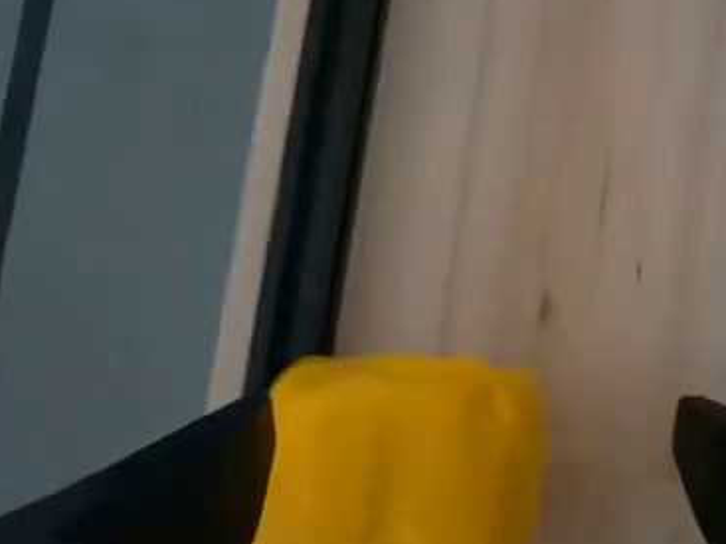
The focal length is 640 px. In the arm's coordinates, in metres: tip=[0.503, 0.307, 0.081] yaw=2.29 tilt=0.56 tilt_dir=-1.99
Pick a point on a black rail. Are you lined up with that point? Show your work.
Black rail: at (327, 175)
Spot straight below the gripper: (513, 427)
Error right in the picture ≈ -0.063 m
Error up in the picture ≈ 0.077 m
Picture right, in the arm's axes = (cos(yaw), sin(yaw)) = (cos(2.29), sin(2.29)) = (-0.659, 0.752)
Picture up, in the arm's axes = (-sin(yaw), cos(yaw)) = (-0.752, -0.659)
Move = error right * picture right + error up * picture up = -0.063 * (-0.659, 0.752) + 0.077 * (-0.752, -0.659) = (-0.016, -0.098) m
New position = tip + move = (0.503, 0.307) + (-0.016, -0.098) = (0.487, 0.209) m
Distance to move = sqrt((-0.016)^2 + (-0.098)^2) = 0.099 m
Lined up (within 0.02 m)? 0.099 >= 0.02, so no
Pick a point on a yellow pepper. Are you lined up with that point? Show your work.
Yellow pepper: at (394, 501)
Spot straight below the gripper: (513, 427)
Error right in the picture ≈ -0.024 m
Error up in the picture ≈ -0.015 m
Picture right, in the arm's axes = (cos(yaw), sin(yaw)) = (cos(2.29), sin(2.29)) = (-0.659, 0.752)
Picture up, in the arm's axes = (-sin(yaw), cos(yaw)) = (-0.752, -0.659)
Move = error right * picture right + error up * picture up = -0.024 * (-0.659, 0.752) + (-0.015) * (-0.752, -0.659) = (0.027, -0.008) m
New position = tip + move = (0.503, 0.307) + (0.027, -0.008) = (0.530, 0.299) m
Distance to move = sqrt(0.027^2 + (-0.008)^2) = 0.028 m
Lined up (within 0.02 m)? 0.028 >= 0.02, so no
